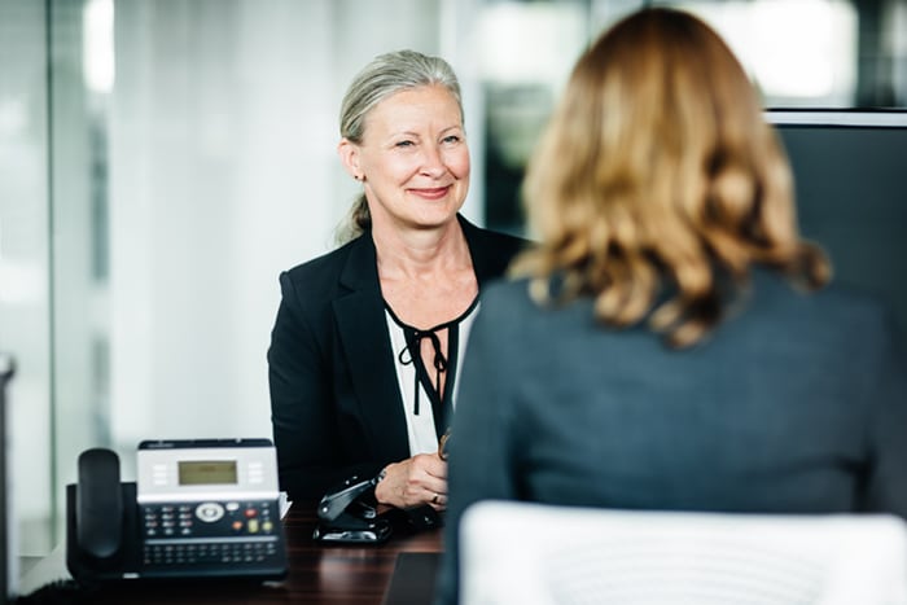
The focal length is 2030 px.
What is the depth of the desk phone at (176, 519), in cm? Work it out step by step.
Edges: (65, 512), (287, 507)
Real size parallel to the image plane ≈ 24.6 cm
Size in pixels = √((287 − 65)² + (512 − 507)²) = 222 px
Distance from the camera = focal length × real size ÷ size in pixels = 2030 × 24.6 ÷ 222 = 224.9 cm
